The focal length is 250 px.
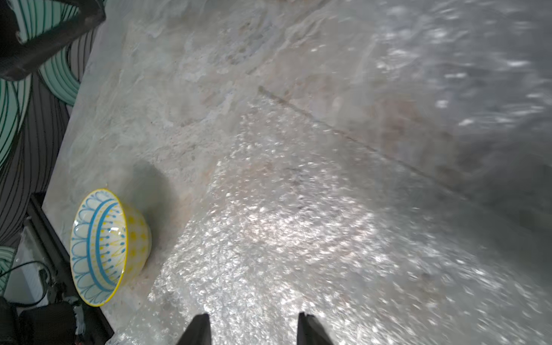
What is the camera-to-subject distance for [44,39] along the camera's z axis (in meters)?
0.153

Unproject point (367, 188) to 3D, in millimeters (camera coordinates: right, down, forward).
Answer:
(66, 12, 199)

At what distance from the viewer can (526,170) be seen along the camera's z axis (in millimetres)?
165

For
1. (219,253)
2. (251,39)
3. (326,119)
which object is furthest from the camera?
(251,39)

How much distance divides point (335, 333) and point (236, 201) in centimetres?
13.1

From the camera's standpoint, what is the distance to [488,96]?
7.02 inches

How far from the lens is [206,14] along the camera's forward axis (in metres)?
0.308

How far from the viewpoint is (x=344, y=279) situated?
19.5 cm

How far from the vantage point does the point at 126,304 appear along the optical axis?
29.4 centimetres

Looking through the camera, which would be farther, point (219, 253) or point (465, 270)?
point (219, 253)

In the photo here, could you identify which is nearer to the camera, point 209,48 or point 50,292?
point 209,48

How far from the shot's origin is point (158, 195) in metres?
0.299

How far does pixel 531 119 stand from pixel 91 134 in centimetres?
51.6

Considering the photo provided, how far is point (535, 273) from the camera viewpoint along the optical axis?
157 mm

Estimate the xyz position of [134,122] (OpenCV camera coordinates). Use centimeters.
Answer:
(-20.3, -6.6, 34.5)

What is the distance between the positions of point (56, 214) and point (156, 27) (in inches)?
14.20

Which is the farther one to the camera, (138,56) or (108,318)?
(138,56)

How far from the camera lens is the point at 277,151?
0.234 m

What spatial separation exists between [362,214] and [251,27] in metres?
0.208

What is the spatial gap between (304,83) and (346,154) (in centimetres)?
7.3

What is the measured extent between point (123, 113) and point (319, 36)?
0.978 feet

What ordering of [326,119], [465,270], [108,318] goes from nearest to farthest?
[465,270], [326,119], [108,318]

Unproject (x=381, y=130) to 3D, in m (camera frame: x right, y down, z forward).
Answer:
(0.076, -0.028, 0.201)
